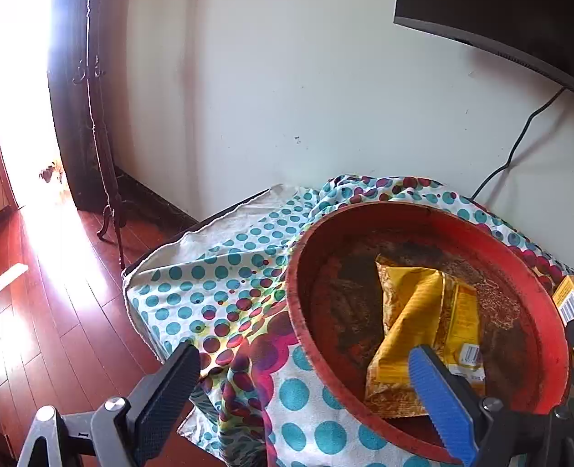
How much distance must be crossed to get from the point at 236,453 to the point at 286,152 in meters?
0.690

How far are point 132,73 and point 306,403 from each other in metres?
1.622

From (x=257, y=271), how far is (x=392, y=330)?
341 mm

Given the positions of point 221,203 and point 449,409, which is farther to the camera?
point 221,203

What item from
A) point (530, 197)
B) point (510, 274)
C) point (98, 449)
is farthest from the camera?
point (530, 197)

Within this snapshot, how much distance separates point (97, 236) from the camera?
128.0 cm

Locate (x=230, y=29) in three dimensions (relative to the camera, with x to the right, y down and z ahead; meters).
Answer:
(-0.175, -0.612, 0.661)

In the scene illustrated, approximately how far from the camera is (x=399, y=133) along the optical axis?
51.7 cm

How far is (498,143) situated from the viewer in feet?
1.267

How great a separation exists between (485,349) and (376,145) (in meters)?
0.468

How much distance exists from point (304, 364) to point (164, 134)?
1.235 m

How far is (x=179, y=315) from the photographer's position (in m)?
0.403

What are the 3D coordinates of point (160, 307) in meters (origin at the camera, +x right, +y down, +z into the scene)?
(-0.208, 0.115, 0.412)

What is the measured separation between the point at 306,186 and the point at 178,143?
2.222 ft

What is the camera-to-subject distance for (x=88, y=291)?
97.5 centimetres

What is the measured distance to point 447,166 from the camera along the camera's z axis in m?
0.476

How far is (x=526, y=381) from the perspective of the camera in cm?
17.2

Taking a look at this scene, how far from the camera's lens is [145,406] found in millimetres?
64

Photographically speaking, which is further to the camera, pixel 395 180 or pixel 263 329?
pixel 395 180

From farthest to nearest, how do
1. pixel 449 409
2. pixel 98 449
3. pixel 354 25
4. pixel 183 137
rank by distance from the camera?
pixel 183 137 → pixel 354 25 → pixel 449 409 → pixel 98 449

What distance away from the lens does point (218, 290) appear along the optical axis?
1.490 ft

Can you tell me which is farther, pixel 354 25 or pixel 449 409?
pixel 354 25

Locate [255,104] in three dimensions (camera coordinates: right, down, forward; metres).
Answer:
(-0.093, -0.368, 0.735)
